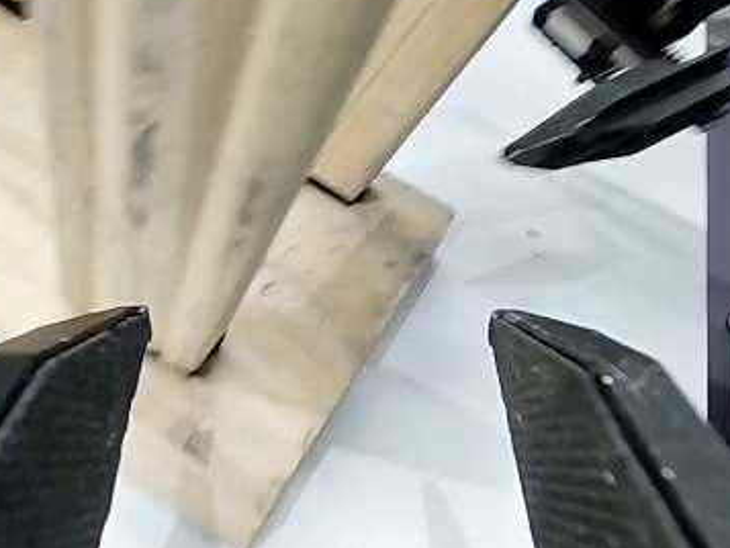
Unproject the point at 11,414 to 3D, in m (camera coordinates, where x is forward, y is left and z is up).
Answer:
(0.060, 0.036, -0.014)

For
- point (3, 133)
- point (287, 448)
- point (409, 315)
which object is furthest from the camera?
point (409, 315)

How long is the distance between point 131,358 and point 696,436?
75 mm

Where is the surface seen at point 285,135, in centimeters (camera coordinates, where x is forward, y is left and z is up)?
(9.3, 1.2, 2.1)

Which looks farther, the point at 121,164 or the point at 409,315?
the point at 409,315

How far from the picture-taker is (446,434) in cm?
18.7

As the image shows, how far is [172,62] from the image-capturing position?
0.271ft

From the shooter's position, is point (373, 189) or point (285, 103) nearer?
point (285, 103)

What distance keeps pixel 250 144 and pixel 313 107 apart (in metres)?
0.01

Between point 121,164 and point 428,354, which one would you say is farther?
point 428,354

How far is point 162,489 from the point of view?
0.460 feet

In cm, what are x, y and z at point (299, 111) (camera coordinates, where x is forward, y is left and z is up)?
(9.0, 1.0, 2.3)

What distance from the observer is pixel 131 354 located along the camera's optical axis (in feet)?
0.30

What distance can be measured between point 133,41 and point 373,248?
129mm

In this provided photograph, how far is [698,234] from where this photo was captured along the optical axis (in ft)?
1.04

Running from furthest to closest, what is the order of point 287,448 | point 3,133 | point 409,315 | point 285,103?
point 409,315, point 3,133, point 287,448, point 285,103

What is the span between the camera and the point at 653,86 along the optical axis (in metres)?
0.19

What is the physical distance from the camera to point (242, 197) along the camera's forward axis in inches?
4.01

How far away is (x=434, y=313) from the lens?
22.2 cm

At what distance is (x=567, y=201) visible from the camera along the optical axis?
303 millimetres

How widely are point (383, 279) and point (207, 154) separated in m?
0.11

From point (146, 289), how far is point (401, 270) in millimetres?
97

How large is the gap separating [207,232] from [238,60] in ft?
0.11
